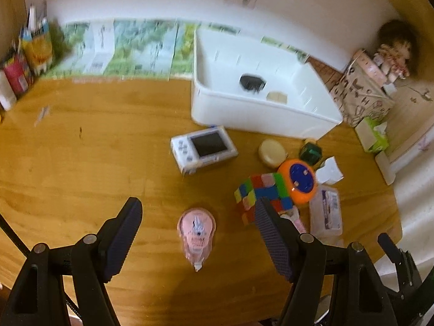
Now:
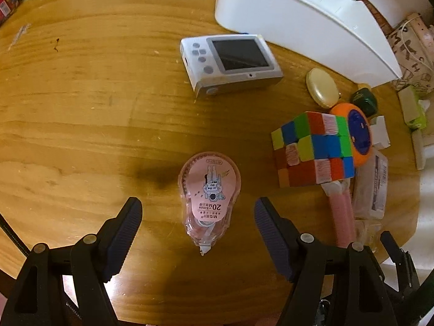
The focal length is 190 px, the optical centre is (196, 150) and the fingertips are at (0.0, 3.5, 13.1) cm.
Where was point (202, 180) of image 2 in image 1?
[191, 224]
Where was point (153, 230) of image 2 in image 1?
[163, 259]
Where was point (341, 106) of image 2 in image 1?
[284, 163]
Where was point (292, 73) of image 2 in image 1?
[247, 148]
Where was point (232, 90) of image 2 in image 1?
[205, 169]
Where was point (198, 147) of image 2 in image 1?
[187, 206]
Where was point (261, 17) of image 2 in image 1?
[222, 114]
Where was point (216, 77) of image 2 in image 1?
[194, 163]
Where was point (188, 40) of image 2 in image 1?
[175, 139]
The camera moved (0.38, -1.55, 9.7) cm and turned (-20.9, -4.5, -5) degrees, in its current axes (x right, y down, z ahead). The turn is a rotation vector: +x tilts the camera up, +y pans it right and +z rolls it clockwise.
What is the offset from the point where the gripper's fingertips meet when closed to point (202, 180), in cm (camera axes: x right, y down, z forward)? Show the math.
Same point in image 1: (191, 224)
Lens distortion: too large to triangulate
Depth ≈ 13.5 cm
Right of the camera = (x - centre x) · depth / focal length = (202 - 196) · 13.5 / 190 = 0.4 cm
Down from the camera = (y - centre y) · depth / focal length = (180 - 150) · 13.5 / 190 = 2.1 cm
Offset = (right, down, depth) - fingertips = (0.4, 2.1, 13.5) - (0.0, 3.5, 13.1) = (0.4, -1.4, 0.4) cm
Between the fingers? maybe
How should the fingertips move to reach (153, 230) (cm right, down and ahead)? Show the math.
Same point in image 1: (163, 259)
Lens distortion: too large to triangulate
Depth ≈ 13.9 cm
Right of the camera ≈ -3.4 cm
Down from the camera ≈ 6.3 cm
Offset = (right, down, depth) - fingertips = (-3.4, 6.3, 13.9) - (0.0, 3.5, 13.1) = (-3.4, 2.8, 0.8) cm
Between the fingers? no
